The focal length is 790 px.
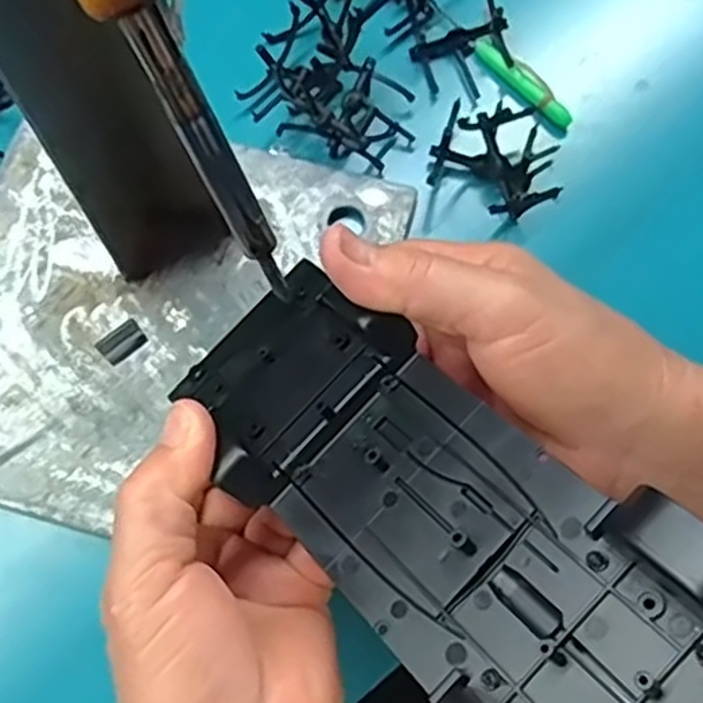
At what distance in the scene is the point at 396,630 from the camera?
20.9 cm

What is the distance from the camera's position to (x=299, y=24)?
42.2 cm

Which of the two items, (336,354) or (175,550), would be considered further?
(336,354)

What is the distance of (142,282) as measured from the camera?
37.8 cm

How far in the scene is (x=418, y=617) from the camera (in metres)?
0.21

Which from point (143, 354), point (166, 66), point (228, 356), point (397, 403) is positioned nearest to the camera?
point (166, 66)

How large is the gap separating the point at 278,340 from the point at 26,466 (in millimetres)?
143

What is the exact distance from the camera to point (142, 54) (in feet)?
0.71

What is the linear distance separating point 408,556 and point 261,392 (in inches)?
3.26

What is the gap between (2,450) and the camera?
0.35 meters

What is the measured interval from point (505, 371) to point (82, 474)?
0.20m

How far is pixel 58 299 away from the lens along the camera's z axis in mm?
375

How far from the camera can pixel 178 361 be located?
363 millimetres

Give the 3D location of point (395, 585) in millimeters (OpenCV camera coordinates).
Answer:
(12, 65, 216)

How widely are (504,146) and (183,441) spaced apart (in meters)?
0.26

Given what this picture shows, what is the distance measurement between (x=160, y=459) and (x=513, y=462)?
0.11m

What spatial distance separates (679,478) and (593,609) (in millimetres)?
84

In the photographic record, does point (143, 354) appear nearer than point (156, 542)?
No

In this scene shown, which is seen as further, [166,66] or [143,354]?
[143,354]

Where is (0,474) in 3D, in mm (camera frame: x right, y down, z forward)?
(-151, 54, 346)

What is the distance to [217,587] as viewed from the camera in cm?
23.5

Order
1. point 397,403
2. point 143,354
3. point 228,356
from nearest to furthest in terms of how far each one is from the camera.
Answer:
1. point 397,403
2. point 228,356
3. point 143,354

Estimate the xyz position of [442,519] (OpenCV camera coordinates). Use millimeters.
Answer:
(26, 48, 219)
